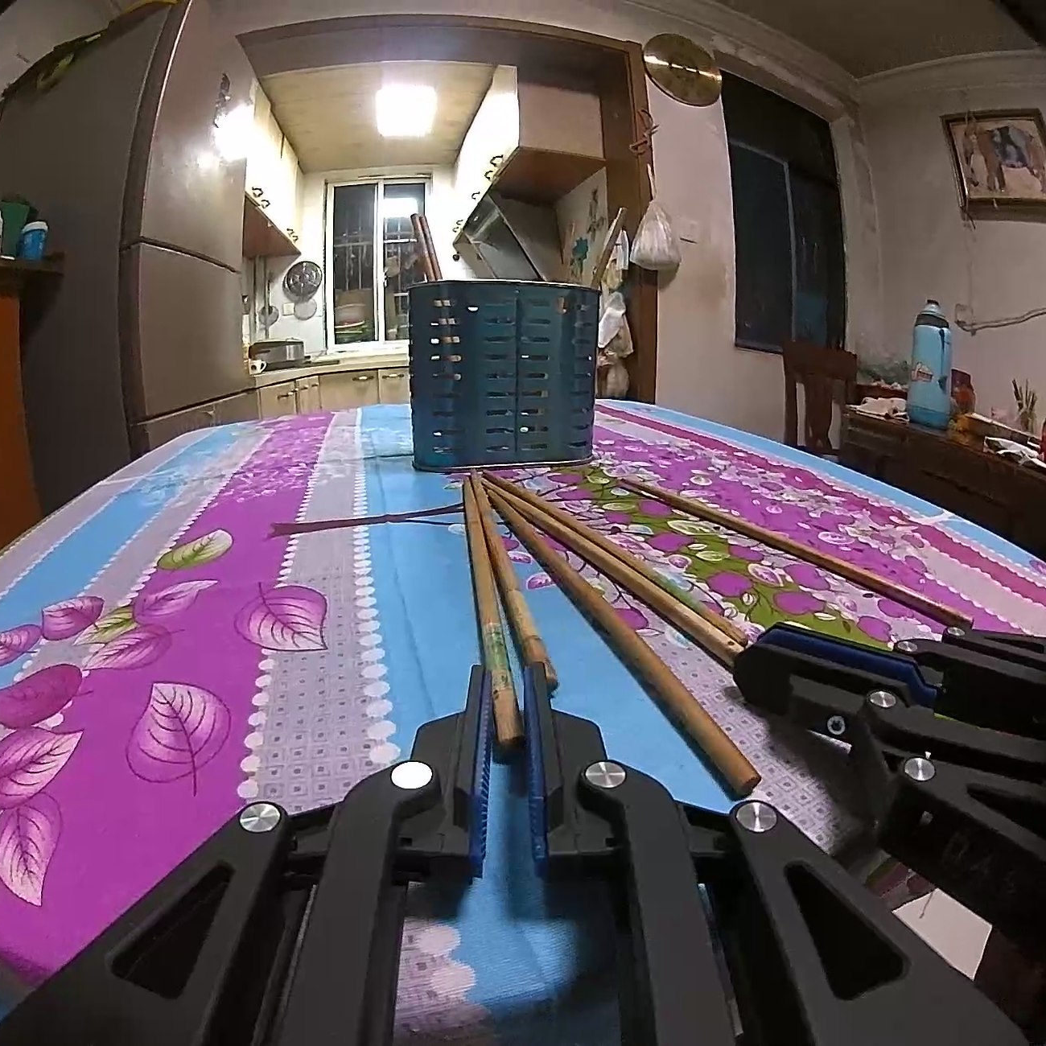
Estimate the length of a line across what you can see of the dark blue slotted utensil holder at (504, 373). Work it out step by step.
Physical size ~ 13.9 cm
Edge pixels: (409, 376), (595, 376)
Size in the image = 595 - 409 = 186 px
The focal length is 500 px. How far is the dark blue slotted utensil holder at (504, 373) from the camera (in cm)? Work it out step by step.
Depth = focal length * physical size / size in the image = 500 * 13.9 / 186 = 37.4 cm
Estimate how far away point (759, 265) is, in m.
1.574
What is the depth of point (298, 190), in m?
2.497
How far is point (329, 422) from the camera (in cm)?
61.8
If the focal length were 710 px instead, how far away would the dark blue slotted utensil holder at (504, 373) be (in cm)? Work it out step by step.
Depth = focal length * physical size / size in the image = 710 * 13.9 / 186 = 53.1 cm
